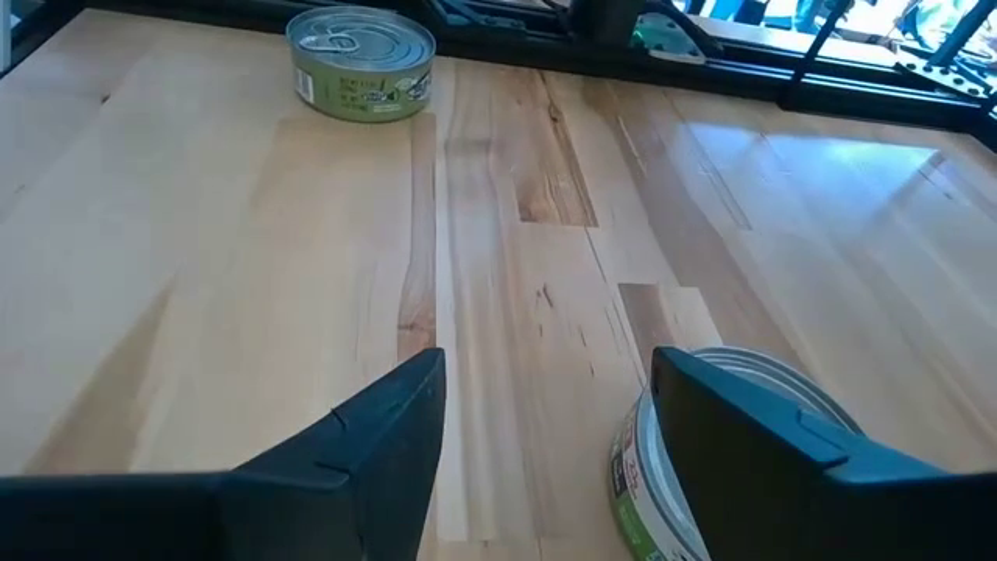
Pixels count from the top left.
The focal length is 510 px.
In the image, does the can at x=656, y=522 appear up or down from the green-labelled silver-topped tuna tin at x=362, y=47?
Down
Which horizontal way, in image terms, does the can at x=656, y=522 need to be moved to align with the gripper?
Left
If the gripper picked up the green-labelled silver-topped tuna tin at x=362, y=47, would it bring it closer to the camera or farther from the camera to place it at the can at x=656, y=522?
Closer
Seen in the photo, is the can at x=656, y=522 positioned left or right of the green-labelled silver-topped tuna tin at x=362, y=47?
Right
